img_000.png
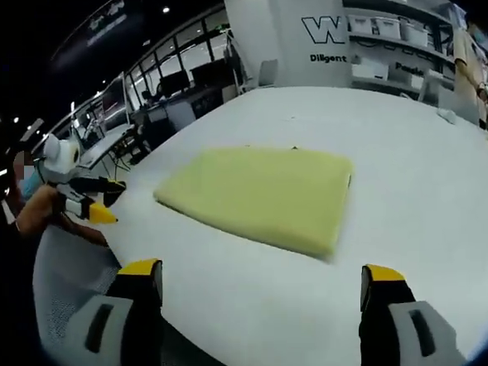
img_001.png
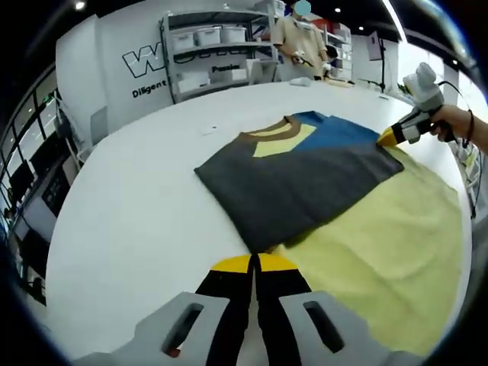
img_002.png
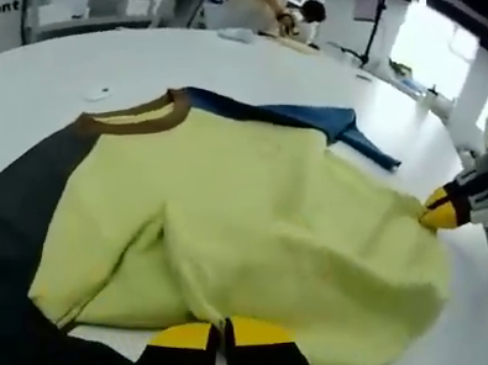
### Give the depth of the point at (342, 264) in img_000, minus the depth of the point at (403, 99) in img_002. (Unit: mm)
-1064

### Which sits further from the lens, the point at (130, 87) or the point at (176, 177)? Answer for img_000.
point at (130, 87)

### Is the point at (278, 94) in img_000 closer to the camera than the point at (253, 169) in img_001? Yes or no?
No

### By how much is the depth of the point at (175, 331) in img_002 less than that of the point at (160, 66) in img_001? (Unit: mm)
1545

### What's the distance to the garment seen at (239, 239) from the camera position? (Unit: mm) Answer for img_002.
159

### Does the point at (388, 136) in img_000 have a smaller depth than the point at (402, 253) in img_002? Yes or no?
No

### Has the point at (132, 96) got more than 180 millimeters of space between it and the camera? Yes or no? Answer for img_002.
Yes

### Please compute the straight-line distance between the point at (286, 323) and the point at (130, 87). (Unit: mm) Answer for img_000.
7087

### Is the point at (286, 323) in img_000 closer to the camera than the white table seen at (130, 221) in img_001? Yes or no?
Yes

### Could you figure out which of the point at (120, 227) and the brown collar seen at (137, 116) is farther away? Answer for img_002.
brown collar seen at (137, 116)

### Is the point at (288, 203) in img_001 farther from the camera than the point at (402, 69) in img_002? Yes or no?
No

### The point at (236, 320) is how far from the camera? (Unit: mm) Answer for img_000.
147

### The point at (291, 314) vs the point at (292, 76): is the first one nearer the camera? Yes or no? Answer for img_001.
Yes

